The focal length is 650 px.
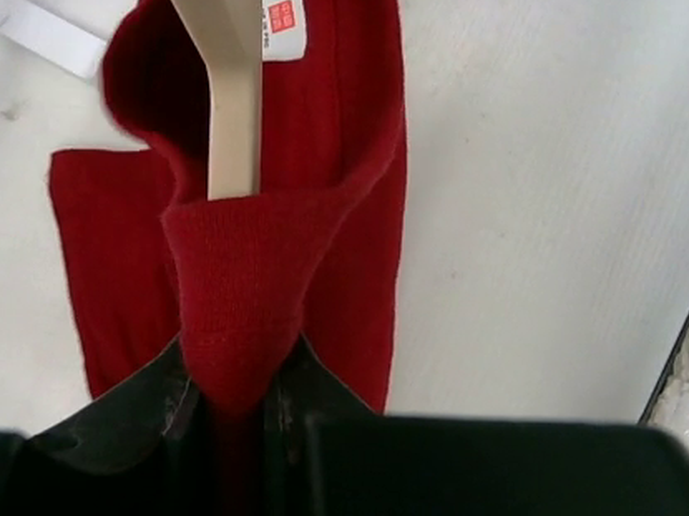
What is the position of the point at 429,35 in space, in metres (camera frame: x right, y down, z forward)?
(0.051, -0.136, 0.404)

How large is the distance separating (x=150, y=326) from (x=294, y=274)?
0.32 m

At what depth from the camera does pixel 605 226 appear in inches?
15.13

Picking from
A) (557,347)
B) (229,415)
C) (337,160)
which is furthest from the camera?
(557,347)

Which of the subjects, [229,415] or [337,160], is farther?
[337,160]

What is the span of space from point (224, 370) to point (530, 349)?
31.4cm

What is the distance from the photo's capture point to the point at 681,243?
1.246ft

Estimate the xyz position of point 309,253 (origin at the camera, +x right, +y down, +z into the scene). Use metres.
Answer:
(-0.006, -0.001, 0.104)

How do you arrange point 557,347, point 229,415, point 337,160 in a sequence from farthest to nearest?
point 557,347
point 337,160
point 229,415

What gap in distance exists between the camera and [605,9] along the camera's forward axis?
15.53 inches

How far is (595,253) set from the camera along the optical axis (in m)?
0.38

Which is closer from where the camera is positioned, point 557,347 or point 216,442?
point 216,442

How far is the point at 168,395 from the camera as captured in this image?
90 mm

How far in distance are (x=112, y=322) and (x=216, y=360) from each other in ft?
1.08

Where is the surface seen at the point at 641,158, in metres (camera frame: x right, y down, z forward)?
(0.166, -0.056, 0.386)

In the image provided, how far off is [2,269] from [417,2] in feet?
1.06

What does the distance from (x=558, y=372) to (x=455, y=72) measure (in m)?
0.18

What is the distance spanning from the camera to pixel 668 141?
1.263 ft

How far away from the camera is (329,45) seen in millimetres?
156

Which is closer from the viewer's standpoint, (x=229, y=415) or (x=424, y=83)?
(x=229, y=415)

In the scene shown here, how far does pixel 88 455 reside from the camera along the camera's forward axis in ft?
0.21

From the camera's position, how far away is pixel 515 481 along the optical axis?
0.03 m
